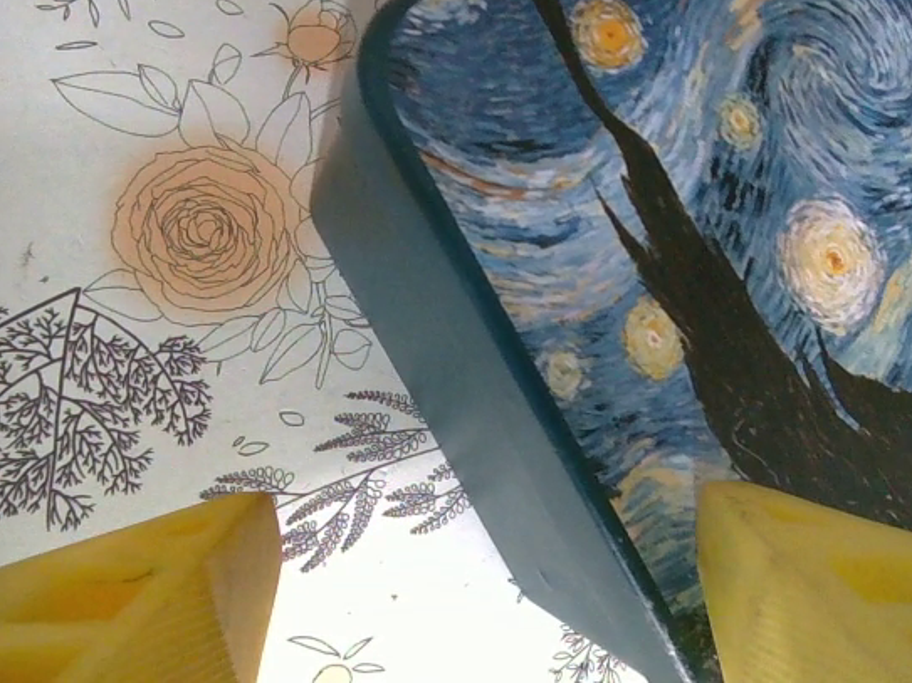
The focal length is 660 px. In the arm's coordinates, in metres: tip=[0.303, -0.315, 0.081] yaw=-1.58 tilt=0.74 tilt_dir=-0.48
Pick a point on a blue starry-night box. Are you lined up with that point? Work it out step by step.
Blue starry-night box: pixel (659, 203)
Where the gripper would land if lowered straight down: (379, 480)
Gap right in the image ≈ 0.025 m
Gap up in the image ≈ 0.047 m
Image right, in the arm's axes = (cos(yaw), sin(yaw)) = (cos(-1.58), sin(-1.58)) = (-0.009, -1.000)
Image up, in the arm's axes = (-sin(yaw), cos(yaw)) = (1.000, -0.009)
Move = gap right × image right + gap up × image up = 0.025 × (-0.009, -1.000) + 0.047 × (1.000, -0.009) = (0.047, -0.025) m
Target = tip + move = (0.303, -0.315) + (0.047, -0.025) = (0.350, -0.340) m
Length of the move = √(0.047² + (-0.025)²) = 0.053 m
Lined up (within 0.02 m)? 0.053 ≥ 0.02, so no
